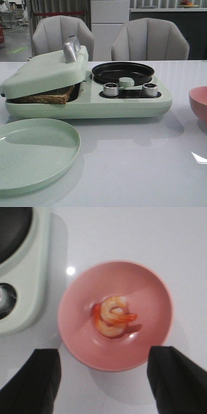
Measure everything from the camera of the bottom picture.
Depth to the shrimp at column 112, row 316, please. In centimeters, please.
28.4 centimeters.

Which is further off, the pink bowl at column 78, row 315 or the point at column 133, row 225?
The point at column 133, row 225.

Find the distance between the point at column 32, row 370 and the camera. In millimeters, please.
89 millimeters.

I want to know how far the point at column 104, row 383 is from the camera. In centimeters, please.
28.4 centimeters.

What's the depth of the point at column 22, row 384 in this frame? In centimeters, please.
8.0 centimeters.

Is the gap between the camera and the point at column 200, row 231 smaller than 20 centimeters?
No.

